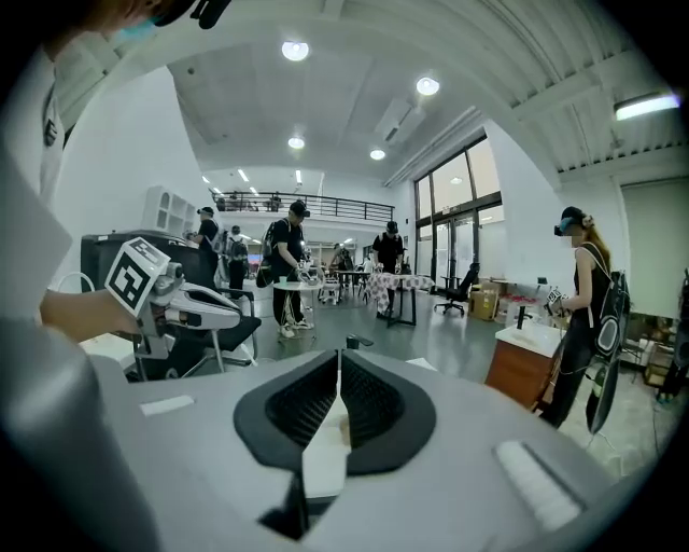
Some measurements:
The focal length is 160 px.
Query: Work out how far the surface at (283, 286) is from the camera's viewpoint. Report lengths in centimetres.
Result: Roughly 147.6 cm.
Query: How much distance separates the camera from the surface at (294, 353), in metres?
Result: 1.493 m.
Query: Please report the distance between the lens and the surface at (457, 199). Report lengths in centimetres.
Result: It's about 391.3 cm away.
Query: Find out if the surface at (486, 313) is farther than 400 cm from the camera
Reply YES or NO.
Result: NO
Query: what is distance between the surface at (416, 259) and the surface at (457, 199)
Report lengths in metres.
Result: Best guess: 2.484 m.
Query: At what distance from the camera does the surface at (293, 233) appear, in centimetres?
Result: Depth: 173.8 cm.
